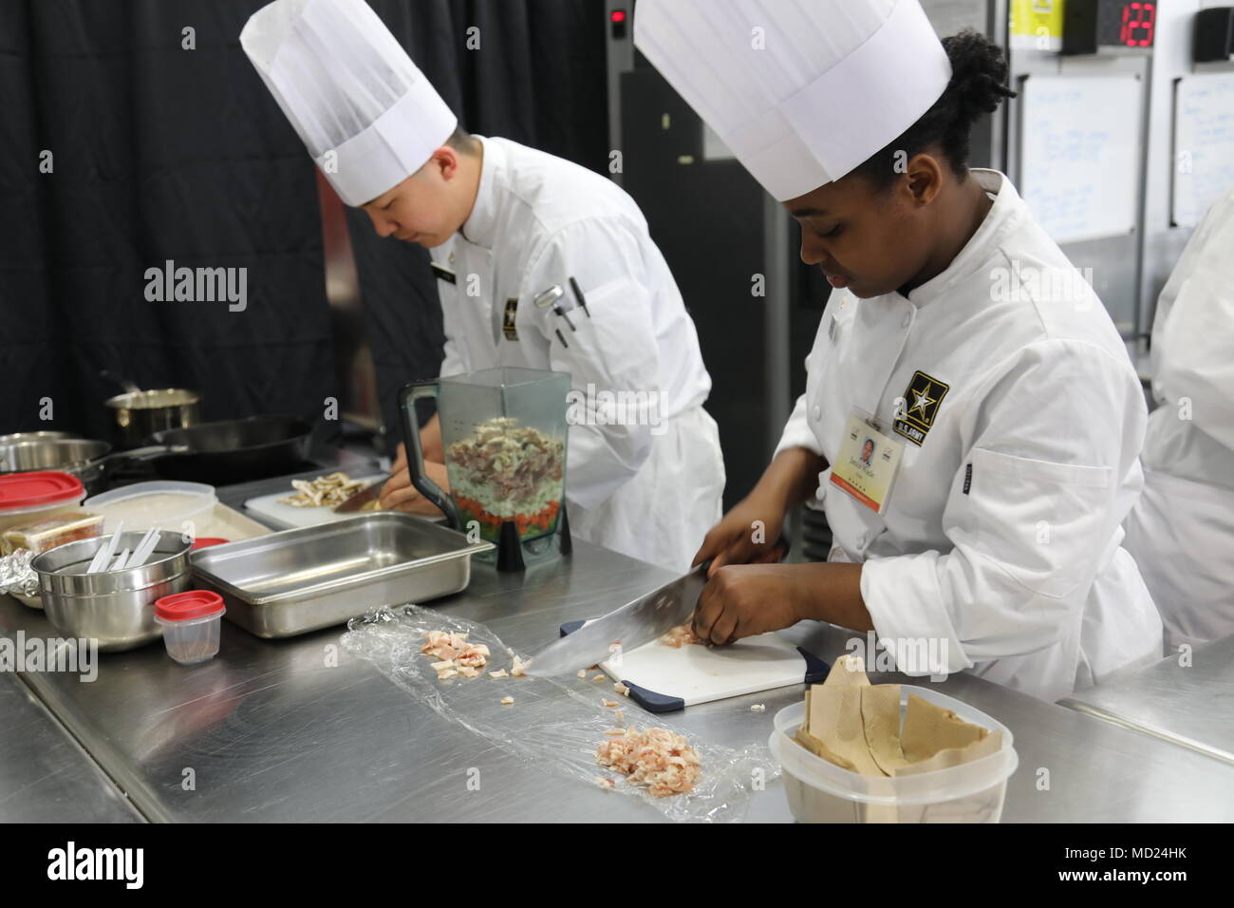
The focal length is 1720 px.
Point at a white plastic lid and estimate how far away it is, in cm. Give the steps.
Location: (155, 504)
Endpoints: (91, 509), (217, 498)
Apparent span = √((217 − 91)² + (509 − 498)²) = 126 px
True span ≈ 17.9 cm
Depth = focal length × true span ÷ apparent span = 1720 × 17.9 ÷ 126 = 244.3 cm
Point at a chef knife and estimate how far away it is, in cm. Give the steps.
Location: (624, 627)
Endpoints: (529, 673), (706, 584)
Apparent span = √((706 − 529)² + (673 − 584)²) = 198 px
True span ≈ 22.0 cm
Depth = focal length × true span ÷ apparent span = 1720 × 22.0 ÷ 198 = 191.1 cm
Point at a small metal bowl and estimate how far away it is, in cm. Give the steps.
Location: (111, 590)
Endpoints: (42, 599), (192, 577)
Apparent span = √((192 − 42)² + (599 − 577)²) = 152 px
True span ≈ 16.9 cm
Depth = focal length × true span ÷ apparent span = 1720 × 16.9 ÷ 152 = 191.2 cm
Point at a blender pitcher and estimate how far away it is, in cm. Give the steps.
Location: (497, 455)
Endpoints: (470, 373), (530, 554)
Apparent span = √((530 − 470)² + (554 − 373)²) = 191 px
True span ≈ 24.3 cm
Depth = focal length × true span ÷ apparent span = 1720 × 24.3 ÷ 191 = 218.8 cm
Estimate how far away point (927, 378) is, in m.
1.864
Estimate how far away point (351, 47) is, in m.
2.528
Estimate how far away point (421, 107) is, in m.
2.564
